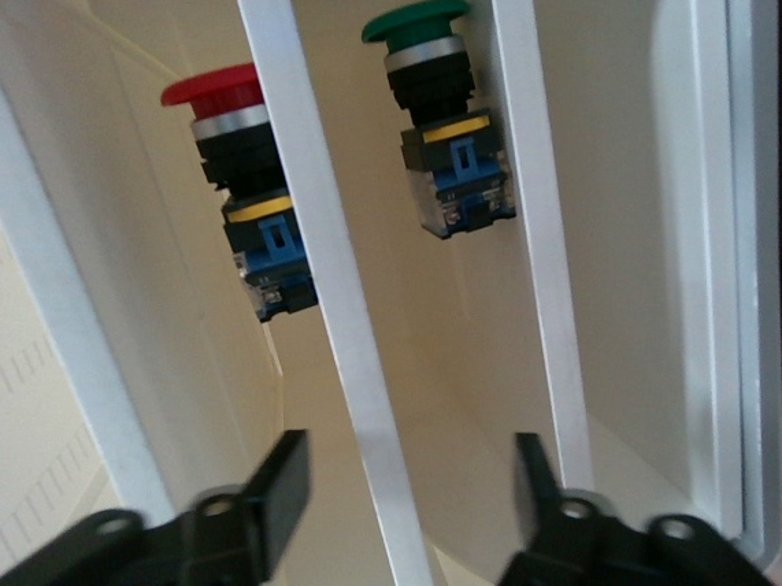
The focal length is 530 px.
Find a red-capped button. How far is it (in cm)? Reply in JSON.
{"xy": [229, 89], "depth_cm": 15.6}
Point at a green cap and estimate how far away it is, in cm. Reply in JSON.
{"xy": [418, 22], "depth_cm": 17.4}
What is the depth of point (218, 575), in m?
0.085
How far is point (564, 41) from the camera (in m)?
0.246
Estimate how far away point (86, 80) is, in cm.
16.9
